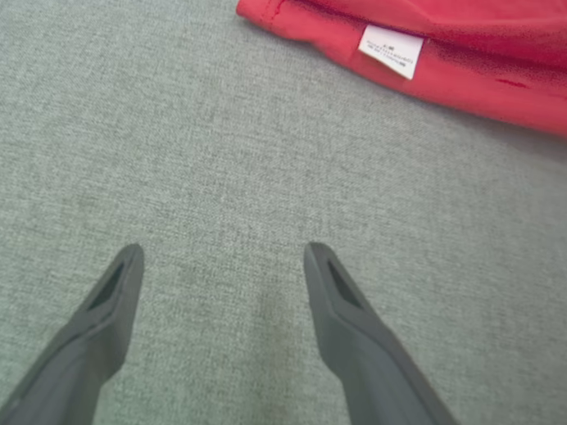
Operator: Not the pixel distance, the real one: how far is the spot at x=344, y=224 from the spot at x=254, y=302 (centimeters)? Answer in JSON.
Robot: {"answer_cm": 4.6}
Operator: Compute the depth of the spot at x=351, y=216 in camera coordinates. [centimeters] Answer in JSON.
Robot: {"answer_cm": 15.2}
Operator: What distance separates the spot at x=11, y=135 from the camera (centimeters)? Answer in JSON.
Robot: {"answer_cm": 12.6}
